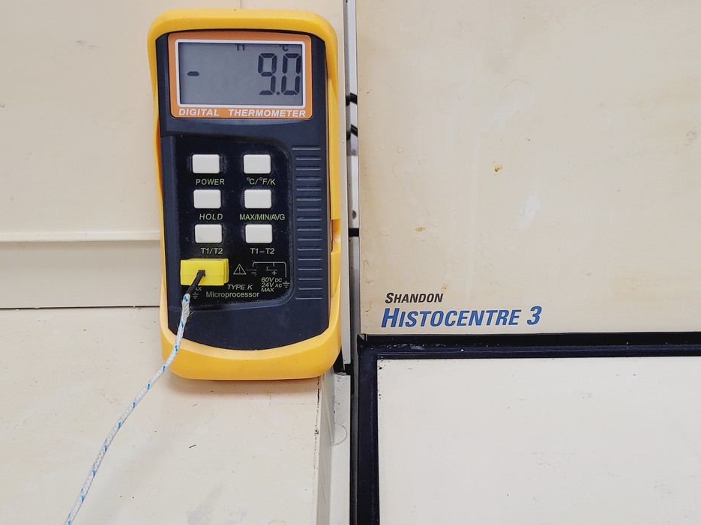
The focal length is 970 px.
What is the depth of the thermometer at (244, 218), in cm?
40.0
